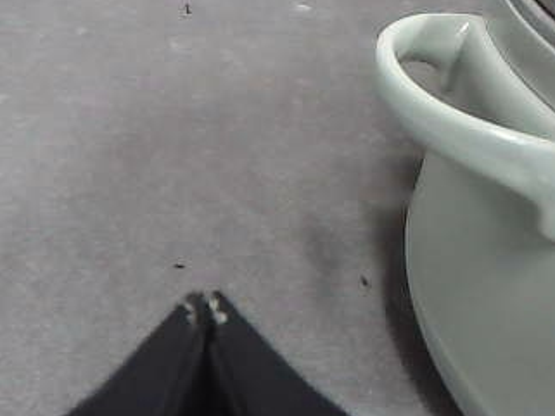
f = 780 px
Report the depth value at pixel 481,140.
approximately 17.7 cm
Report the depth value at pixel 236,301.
approximately 29.7 cm
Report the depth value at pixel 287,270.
approximately 31.3 cm
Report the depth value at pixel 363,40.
approximately 48.5 cm
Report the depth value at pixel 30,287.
approximately 28.9 cm
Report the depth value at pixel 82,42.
approximately 44.6 cm
